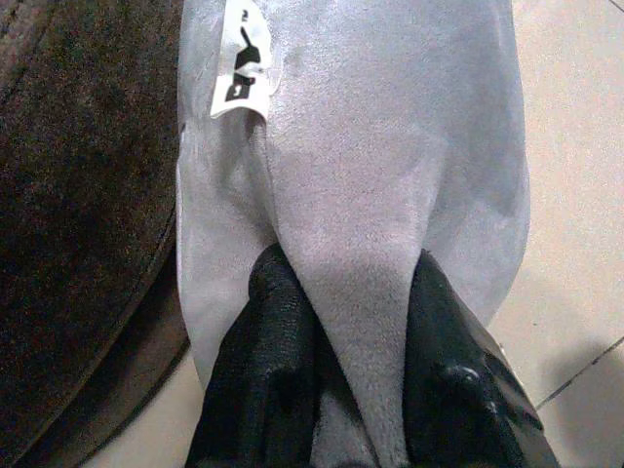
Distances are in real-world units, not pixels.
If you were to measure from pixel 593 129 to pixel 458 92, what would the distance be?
0.50m

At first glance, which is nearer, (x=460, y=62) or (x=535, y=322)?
(x=460, y=62)

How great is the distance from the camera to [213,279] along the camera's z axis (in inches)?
4.40

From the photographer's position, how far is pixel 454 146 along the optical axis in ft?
0.31

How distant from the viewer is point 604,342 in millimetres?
415

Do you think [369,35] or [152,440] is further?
[152,440]

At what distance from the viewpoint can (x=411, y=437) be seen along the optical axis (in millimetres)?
63

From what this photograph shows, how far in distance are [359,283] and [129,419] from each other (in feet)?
1.38

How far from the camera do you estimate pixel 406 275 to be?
68 millimetres

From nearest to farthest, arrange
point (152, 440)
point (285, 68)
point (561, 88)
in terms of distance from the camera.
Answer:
point (285, 68)
point (152, 440)
point (561, 88)

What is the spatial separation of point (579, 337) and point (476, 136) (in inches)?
16.16

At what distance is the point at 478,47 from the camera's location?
9.9 centimetres

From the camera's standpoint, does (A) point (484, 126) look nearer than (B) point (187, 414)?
Yes

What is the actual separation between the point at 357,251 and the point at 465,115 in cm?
5.2

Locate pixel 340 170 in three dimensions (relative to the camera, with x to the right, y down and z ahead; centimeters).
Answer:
(0.5, -1.2, 7.5)

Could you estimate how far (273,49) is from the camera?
7.7cm

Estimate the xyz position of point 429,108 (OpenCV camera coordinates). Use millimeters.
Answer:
(25, -28, 88)

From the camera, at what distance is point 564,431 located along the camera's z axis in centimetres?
39.7

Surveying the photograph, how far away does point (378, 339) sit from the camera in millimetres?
64

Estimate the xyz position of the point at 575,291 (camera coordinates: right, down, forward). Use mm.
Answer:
(275, 59, 421)

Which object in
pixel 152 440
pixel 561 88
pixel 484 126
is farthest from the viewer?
pixel 561 88

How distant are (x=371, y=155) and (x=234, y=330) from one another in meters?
0.04
